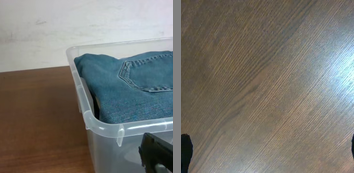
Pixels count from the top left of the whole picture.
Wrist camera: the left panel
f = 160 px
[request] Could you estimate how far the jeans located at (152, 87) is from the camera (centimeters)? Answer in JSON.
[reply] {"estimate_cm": 24.2}
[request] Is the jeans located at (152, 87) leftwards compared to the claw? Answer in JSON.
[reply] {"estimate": false}
